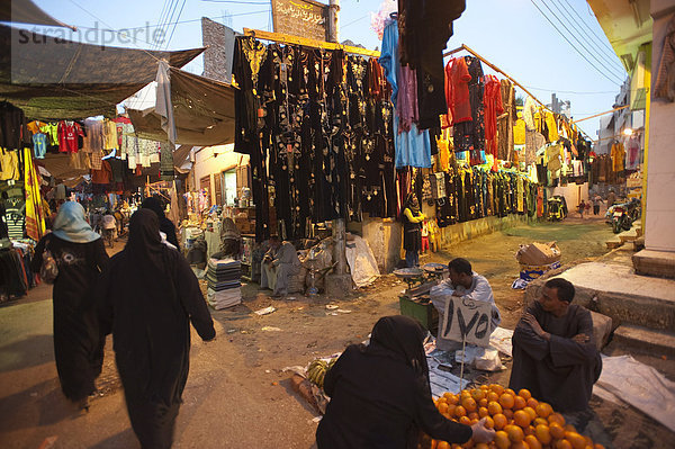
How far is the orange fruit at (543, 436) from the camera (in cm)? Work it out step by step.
Edges: (543, 424), (543, 445)
Actual size ≈ 12.6 cm
Apparent size = 445 − 424 = 21 px
Focal length ≈ 330 px
Distance = focal length × actual size ÷ apparent size = 330 × 12.6 ÷ 21 = 198.0 cm
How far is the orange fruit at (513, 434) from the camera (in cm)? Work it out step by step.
Edges: (504, 430), (522, 430)
Actual size ≈ 11.3 cm
Apparent size = 522 − 504 = 18 px
Distance = focal length × actual size ÷ apparent size = 330 × 11.3 ÷ 18 = 207.2 cm
